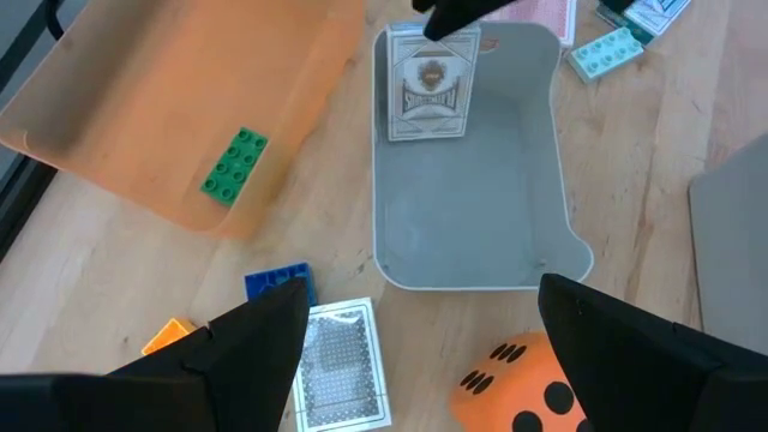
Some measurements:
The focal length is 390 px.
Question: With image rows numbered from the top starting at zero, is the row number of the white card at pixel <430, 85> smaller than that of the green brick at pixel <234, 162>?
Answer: yes

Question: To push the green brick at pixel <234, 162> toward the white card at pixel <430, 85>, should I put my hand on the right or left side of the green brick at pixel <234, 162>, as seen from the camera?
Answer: left

